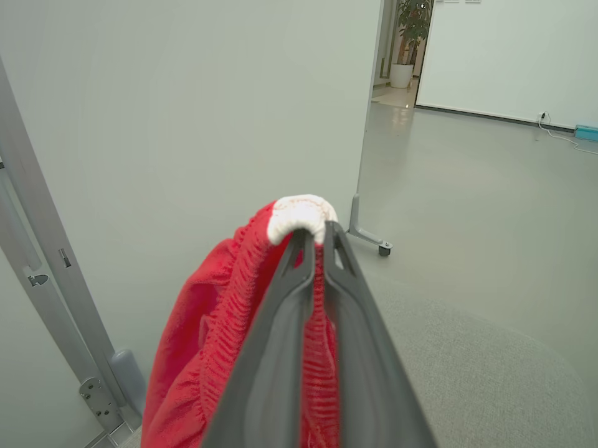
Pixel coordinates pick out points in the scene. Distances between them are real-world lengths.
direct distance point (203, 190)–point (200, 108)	16.5 centimetres
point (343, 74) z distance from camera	93.0 centimetres
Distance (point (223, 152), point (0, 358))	50.1 centimetres
